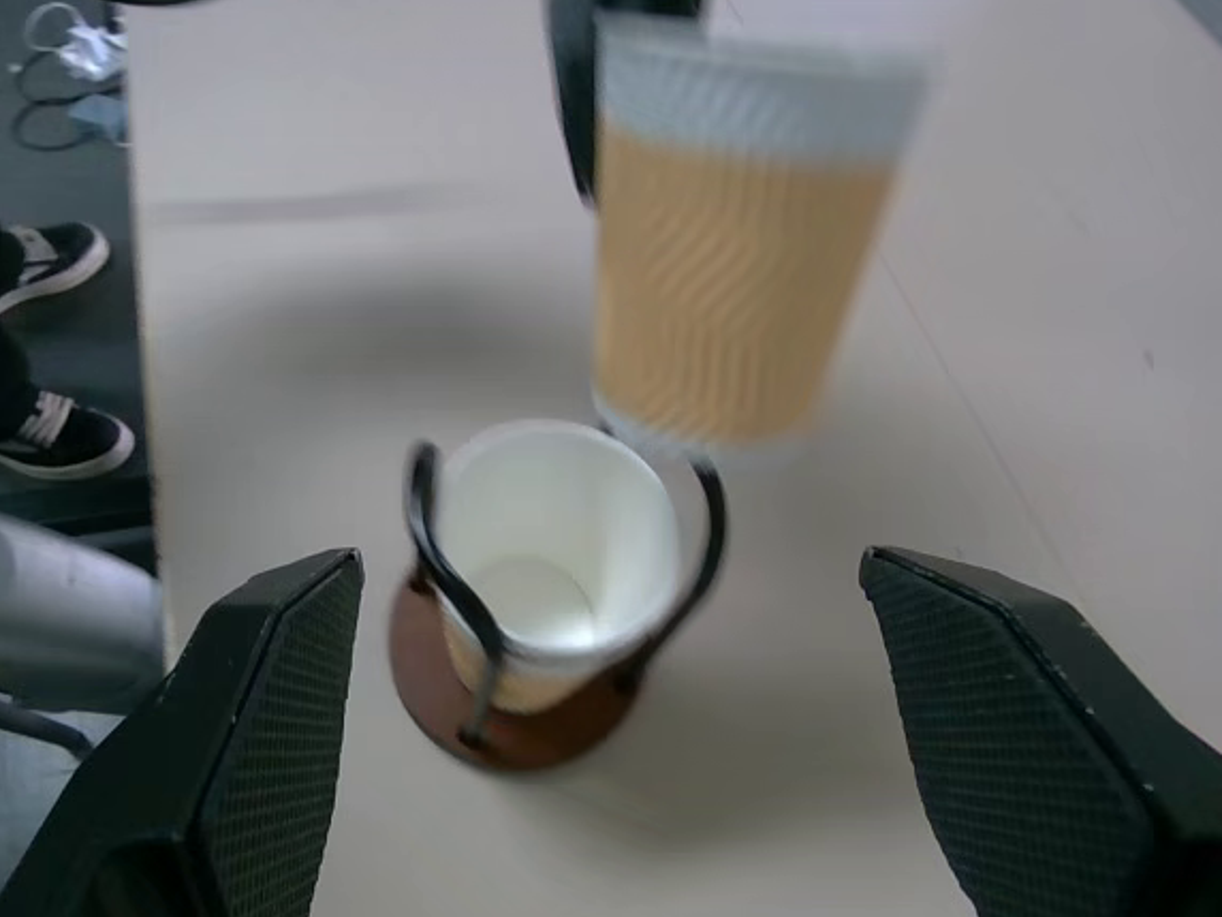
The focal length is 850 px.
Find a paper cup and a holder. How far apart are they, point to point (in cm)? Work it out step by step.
Paper cup: at (748, 157), depth ≈ 15.7 cm
Holder: at (492, 738), depth ≈ 31.5 cm
Offset in the image plane ≈ 16.7 cm
Depth offset = 31.5 − 15.7 = 15.8 cm
Straight-line distance = √(offset in the image plane² + depth offset²) = √(16.7² + 15.8²) = 23.0 cm
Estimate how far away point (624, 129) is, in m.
0.167
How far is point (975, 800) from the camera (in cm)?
7.9
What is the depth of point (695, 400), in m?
0.193
